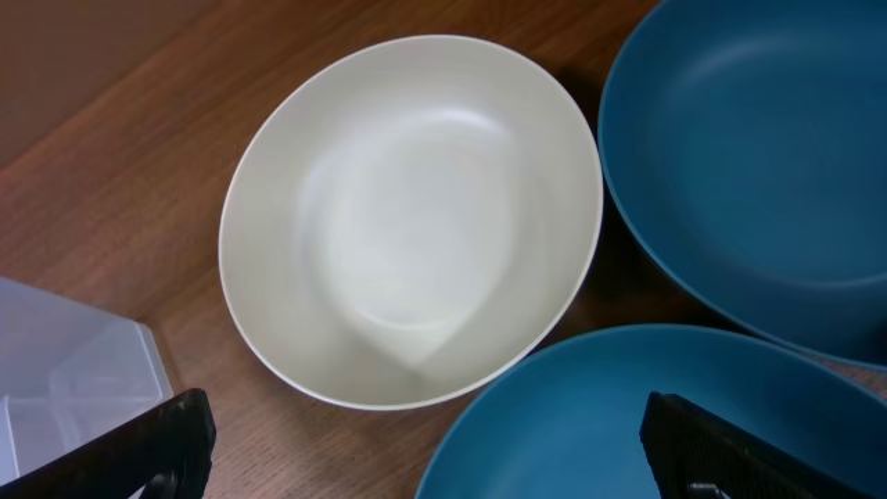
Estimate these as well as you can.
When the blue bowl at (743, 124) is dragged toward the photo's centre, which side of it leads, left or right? Left.
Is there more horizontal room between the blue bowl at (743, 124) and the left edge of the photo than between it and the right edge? Yes.
